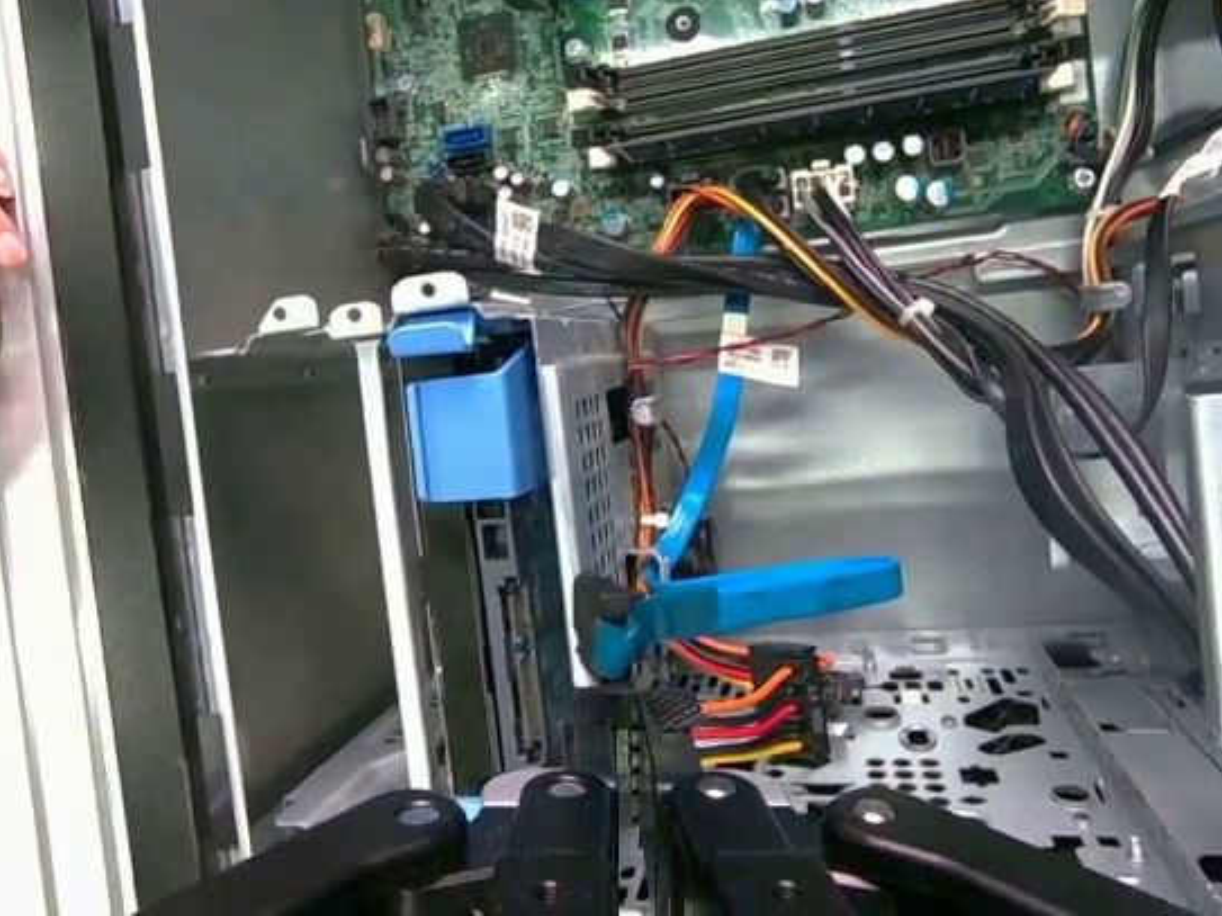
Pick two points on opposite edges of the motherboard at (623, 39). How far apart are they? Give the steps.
True size ≈ 24.4 cm
Edges: (367, 39), (1085, 39)
Size in pixels = 1085 - 367 = 718 px
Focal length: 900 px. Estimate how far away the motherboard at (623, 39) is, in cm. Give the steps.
Distance = focal length * true size / size in pixels = 900 * 24.4 / 718 = 30.6 cm
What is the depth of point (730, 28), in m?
0.307
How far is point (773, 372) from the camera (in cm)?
26.8
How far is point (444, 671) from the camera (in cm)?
19.9
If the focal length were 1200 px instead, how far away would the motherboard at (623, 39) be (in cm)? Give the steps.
Distance = focal length * true size / size in pixels = 1200 * 24.4 / 718 = 40.8 cm
